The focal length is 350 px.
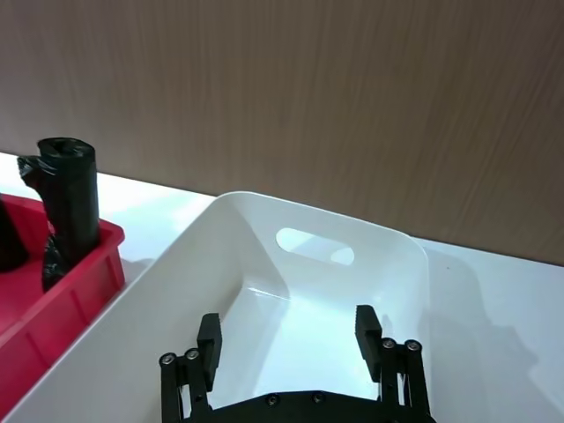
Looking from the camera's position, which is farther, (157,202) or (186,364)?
(157,202)

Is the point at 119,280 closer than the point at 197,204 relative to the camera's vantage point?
Yes

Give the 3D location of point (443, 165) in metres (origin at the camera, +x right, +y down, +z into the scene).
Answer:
(0.202, -0.058, 0.427)

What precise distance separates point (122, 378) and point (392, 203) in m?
0.376

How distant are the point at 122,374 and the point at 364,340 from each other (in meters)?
0.178

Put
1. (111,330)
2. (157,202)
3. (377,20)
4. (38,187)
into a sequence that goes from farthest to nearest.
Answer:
1. (157,202)
2. (377,20)
3. (38,187)
4. (111,330)

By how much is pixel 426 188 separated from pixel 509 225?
0.399 ft

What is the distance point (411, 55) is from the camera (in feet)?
1.208

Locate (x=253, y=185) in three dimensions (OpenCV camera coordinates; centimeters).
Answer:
(-3.9, -3.9, 51.1)

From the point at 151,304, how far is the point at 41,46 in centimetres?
42.2

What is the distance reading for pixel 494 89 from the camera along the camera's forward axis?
1.204 feet

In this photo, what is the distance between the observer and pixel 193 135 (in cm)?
48.6

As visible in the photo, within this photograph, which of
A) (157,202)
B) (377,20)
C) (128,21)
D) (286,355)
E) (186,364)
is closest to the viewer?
(186,364)

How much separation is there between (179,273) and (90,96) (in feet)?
1.144

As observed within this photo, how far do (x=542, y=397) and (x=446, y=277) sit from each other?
15.0 centimetres

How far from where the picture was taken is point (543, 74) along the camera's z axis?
0.350 metres

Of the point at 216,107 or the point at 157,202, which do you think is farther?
the point at 157,202

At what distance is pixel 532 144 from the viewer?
38.9 centimetres

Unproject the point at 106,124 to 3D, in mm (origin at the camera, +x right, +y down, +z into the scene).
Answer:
(-257, -129, 509)

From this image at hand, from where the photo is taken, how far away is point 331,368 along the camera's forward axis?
0.320m

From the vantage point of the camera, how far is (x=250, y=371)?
316 mm

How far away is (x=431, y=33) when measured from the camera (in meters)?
0.352

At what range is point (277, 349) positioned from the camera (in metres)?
0.334
